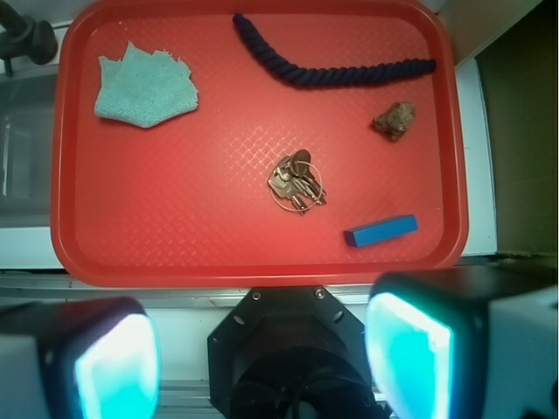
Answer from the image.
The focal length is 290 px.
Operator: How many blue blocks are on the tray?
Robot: There is one blue block on the tray.
Operator: Distance of the tray at (175, 236) from the lens?
Robot: It's 286mm away.
Operator: the depth at the rock at (396, 120)?
Robot: Around 271mm.
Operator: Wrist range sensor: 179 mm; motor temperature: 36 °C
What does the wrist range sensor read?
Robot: The wrist range sensor reads 179 mm.
Operator: I'd like to know the distance between the tray at (175, 236) and the point at (37, 137).
Robot: Around 186mm, point to point.
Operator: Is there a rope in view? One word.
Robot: Yes
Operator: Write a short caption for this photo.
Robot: A robot's gripper hovers near a red tray holding a few small everyday objects.
Operator: Is the point at (192, 30) less than 100mm away from where the picture was taken? Write 1 for yes and 0 for no.
Robot: 0
